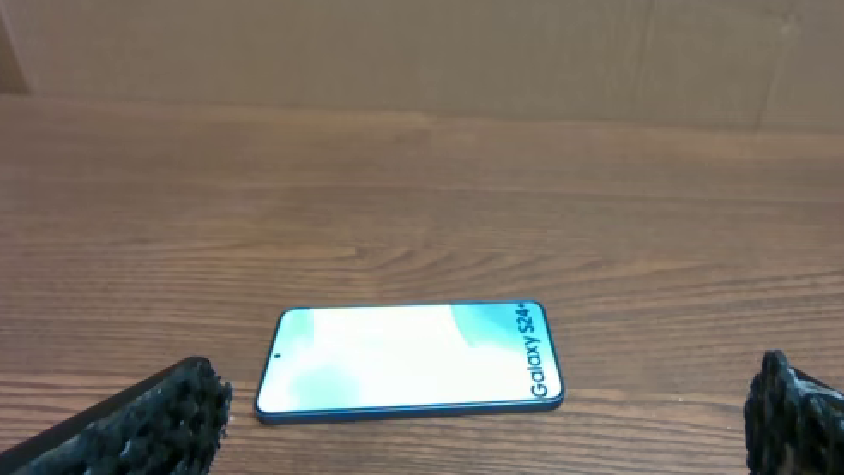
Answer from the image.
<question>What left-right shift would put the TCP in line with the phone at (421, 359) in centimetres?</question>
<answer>left by 3.9 centimetres</answer>
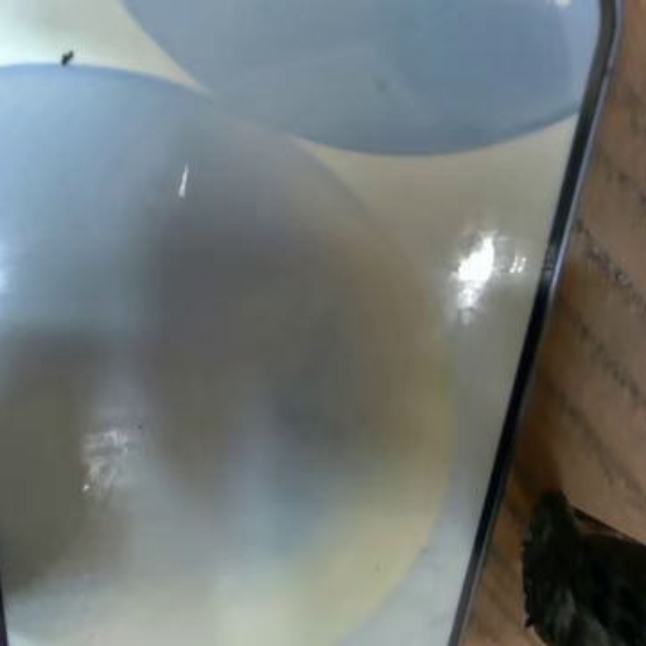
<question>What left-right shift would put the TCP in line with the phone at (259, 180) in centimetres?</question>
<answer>right by 0.1 centimetres</answer>
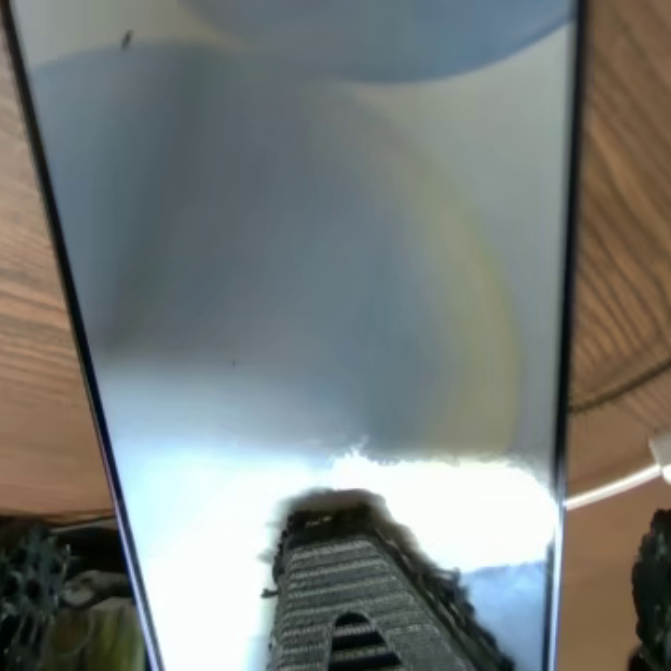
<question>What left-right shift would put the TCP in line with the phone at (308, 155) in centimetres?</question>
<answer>left by 0.5 centimetres</answer>
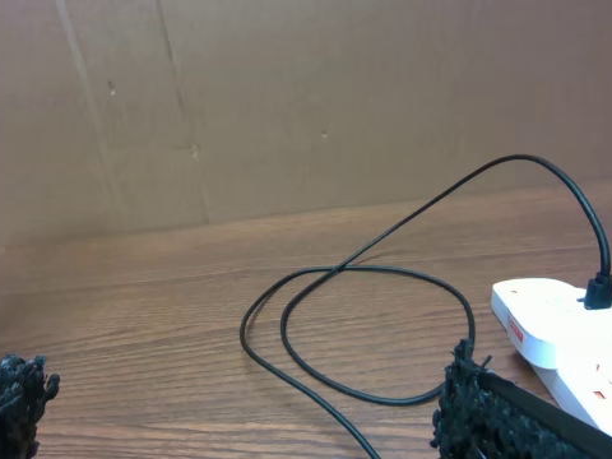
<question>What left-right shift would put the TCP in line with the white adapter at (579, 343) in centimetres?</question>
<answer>right by 21.4 centimetres</answer>
